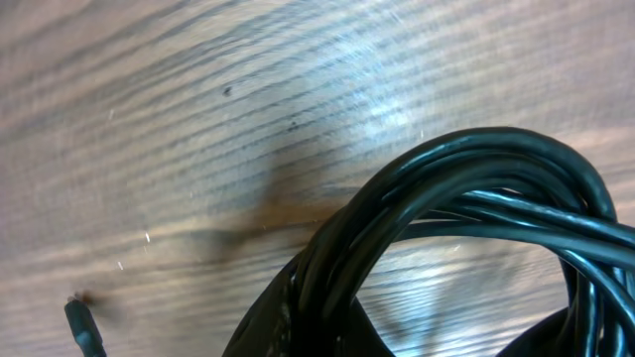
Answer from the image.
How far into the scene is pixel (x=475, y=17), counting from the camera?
14.2 centimeters.
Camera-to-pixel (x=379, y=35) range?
14.3 centimeters.
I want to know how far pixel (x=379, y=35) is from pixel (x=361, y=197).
8.9 centimeters.
